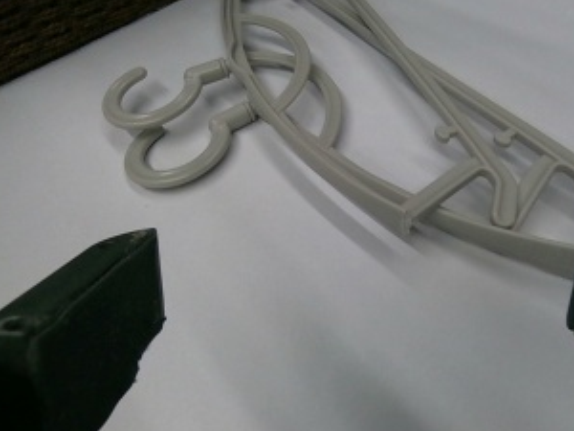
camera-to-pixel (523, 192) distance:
18.1 centimeters.
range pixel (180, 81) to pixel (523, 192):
23.5 centimeters.
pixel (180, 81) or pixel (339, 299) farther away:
Pixel (180, 81).
